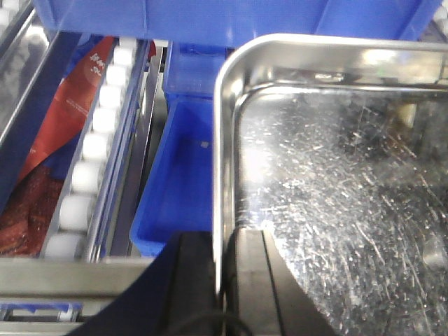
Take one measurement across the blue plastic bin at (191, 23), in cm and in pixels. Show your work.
True size ~ 41.8 cm
Opposite edges: (43, 23), (428, 23)
Apparent size = 428 - 43 = 385 px
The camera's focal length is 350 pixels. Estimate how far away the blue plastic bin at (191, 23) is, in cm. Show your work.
Depth = focal length * true size / apparent size = 350 * 41.8 / 385 = 38.0 cm
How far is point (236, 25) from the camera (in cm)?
38.7
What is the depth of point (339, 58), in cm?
19.0
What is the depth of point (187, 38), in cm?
40.3
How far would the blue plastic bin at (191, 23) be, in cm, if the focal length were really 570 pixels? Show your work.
Depth = focal length * true size / apparent size = 570 * 41.8 / 385 = 61.9 cm
